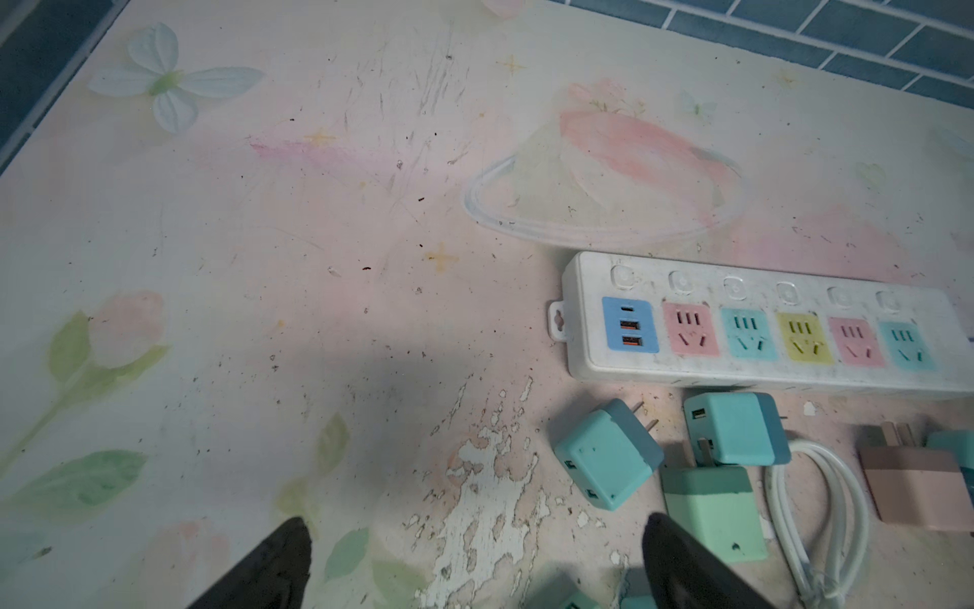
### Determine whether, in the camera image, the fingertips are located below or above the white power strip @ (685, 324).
Below.

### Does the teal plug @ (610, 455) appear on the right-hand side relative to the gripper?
Yes.

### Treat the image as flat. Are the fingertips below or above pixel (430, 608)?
Above.

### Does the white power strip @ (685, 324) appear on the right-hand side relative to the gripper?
Yes.

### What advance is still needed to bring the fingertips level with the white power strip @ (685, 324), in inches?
Approximately 5.5 in.

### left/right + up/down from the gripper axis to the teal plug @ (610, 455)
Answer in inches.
Right 3.1 in and down 2.2 in.

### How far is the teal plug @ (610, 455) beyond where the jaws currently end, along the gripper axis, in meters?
Approximately 0.079 m.

